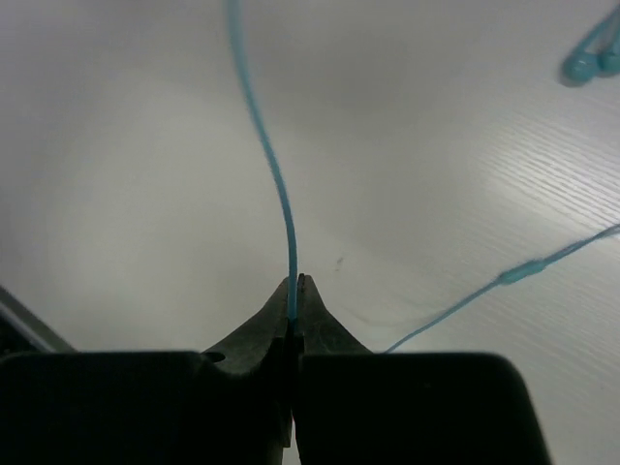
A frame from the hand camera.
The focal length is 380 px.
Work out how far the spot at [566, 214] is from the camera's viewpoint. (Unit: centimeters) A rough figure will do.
22 cm
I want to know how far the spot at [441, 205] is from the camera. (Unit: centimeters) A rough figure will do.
24 cm
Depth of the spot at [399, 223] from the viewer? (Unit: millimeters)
249 mm
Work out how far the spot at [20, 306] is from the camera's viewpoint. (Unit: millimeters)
348 mm
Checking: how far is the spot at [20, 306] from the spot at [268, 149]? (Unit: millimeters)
278 mm
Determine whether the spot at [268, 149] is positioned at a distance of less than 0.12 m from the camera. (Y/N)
N
